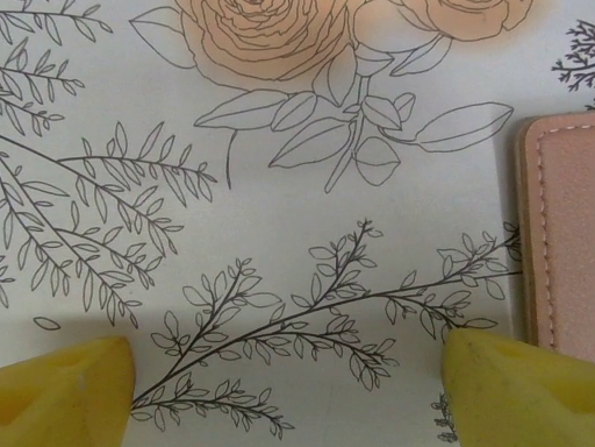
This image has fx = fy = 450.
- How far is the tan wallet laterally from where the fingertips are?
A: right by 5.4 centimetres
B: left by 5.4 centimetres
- A
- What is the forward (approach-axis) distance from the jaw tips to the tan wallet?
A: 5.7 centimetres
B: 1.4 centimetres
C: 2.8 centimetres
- B
